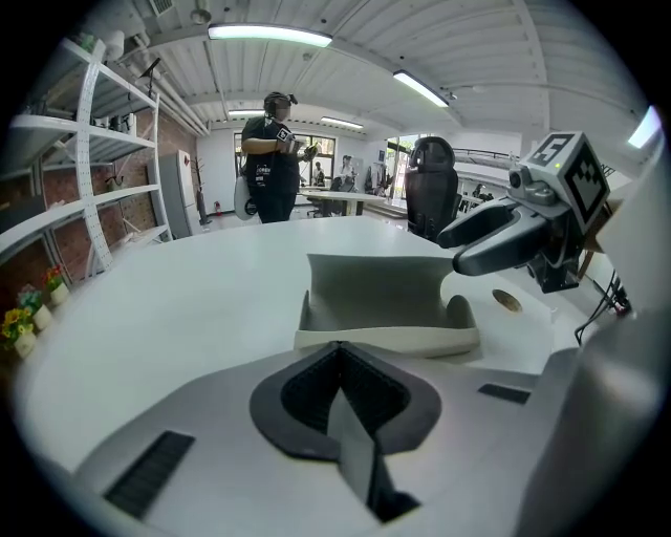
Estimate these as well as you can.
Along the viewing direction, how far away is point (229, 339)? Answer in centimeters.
About 12.4 centimeters.
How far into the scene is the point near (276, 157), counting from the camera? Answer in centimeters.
Depth: 98.6 centimeters.
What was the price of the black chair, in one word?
Unknown
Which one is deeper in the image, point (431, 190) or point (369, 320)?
Point (431, 190) sits farther back.
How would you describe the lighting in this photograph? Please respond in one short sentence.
The scene is brightly lit, with long light fixtures on the ceiling and daylight at the windows.
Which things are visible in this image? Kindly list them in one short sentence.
Visible are a white table, an open pale case, robotic grippers, a black chair, white shelves, potted flowers and a person in dark clothing.
